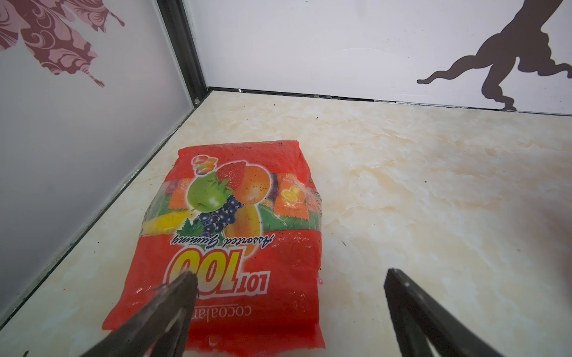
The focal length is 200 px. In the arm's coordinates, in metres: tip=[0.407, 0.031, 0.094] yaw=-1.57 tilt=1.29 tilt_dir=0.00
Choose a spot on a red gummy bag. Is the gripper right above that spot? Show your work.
Red gummy bag: at (233, 220)
Where the gripper would land: (288, 313)
Error right in the picture ≈ -0.044 m
Error up in the picture ≈ 0.059 m
Picture right, in the arm's axes = (cos(yaw), sin(yaw)) = (cos(-1.57), sin(-1.57)) = (0.001, -1.000)
Picture up, in the arm's axes = (-sin(yaw), cos(yaw)) = (1.000, 0.001)
Move = error right × picture right + error up × picture up = -0.044 × (0.001, -1.000) + 0.059 × (1.000, 0.001) = (0.059, 0.044) m
New position = tip + move = (0.407, 0.031) + (0.059, 0.044) = (0.466, 0.075) m
Distance to move = √(0.059² + 0.044²) = 0.074 m
Lined up (within 0.02 m)? 0.074 ≥ 0.02, so no
